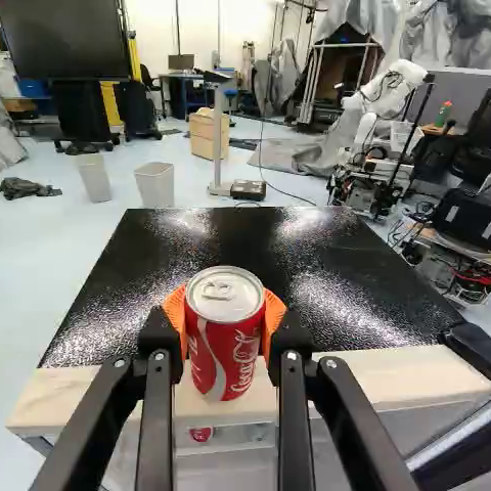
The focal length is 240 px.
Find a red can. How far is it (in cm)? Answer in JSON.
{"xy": [225, 296], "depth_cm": 17.1}
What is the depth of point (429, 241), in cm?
139.9
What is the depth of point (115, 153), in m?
3.84
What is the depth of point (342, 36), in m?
3.87
